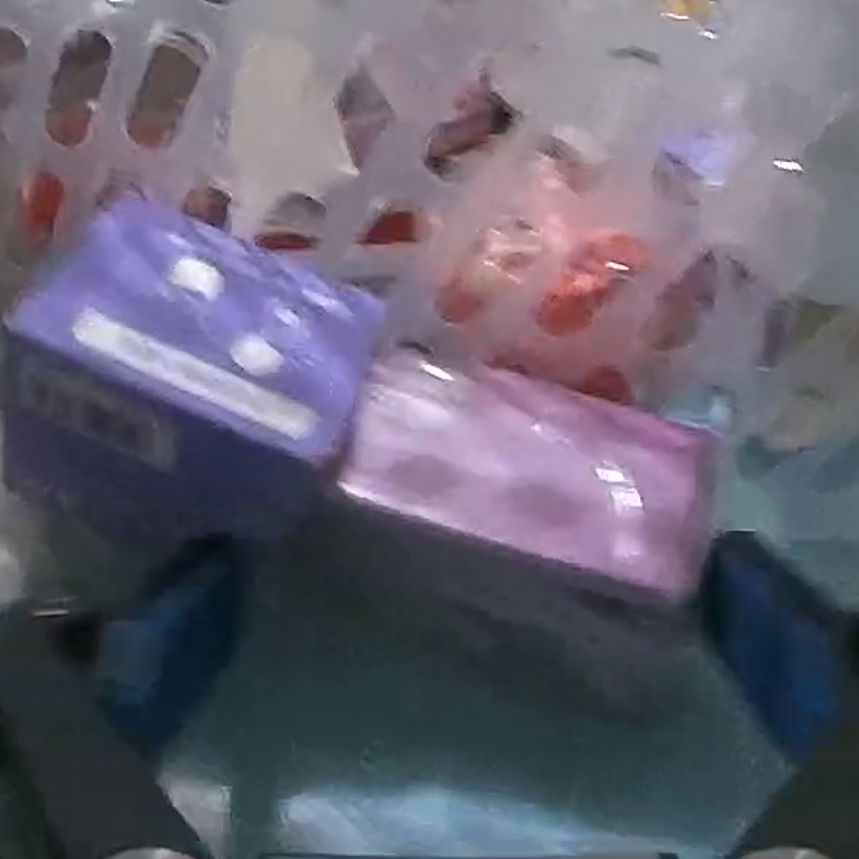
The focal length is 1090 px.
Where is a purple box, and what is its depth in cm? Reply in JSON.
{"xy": [184, 374], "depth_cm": 14.3}
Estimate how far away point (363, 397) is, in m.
0.154
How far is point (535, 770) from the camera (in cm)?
15.3
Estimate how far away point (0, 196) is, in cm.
16.5
